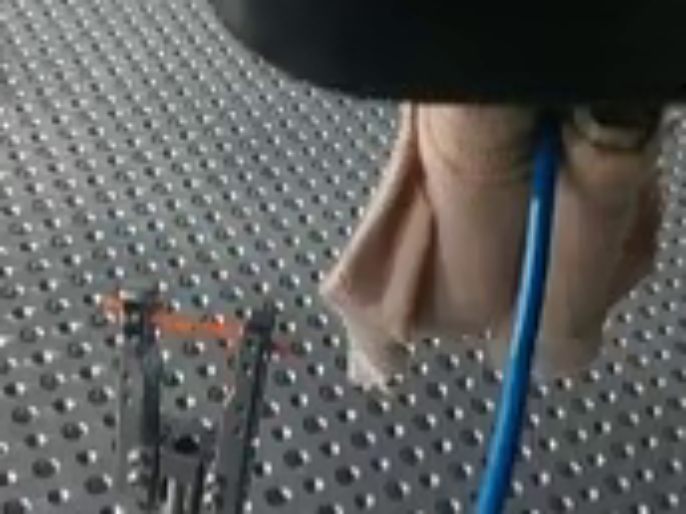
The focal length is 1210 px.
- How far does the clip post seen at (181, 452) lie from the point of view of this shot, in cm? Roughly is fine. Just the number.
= 30
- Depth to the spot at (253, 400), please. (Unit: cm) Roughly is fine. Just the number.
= 28
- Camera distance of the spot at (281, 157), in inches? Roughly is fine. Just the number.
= 25
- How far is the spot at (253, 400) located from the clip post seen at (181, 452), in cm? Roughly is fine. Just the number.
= 3
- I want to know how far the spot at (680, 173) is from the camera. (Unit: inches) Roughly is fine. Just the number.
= 27
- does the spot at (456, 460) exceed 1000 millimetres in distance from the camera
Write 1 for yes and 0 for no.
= 0
